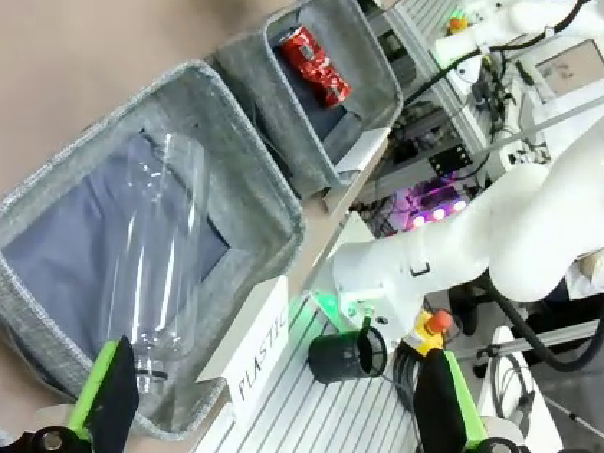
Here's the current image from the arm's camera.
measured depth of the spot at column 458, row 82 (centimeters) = 180.9
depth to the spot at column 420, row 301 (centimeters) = 88.1
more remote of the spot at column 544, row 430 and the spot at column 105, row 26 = spot at column 544, row 430
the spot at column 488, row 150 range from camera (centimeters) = 177.1
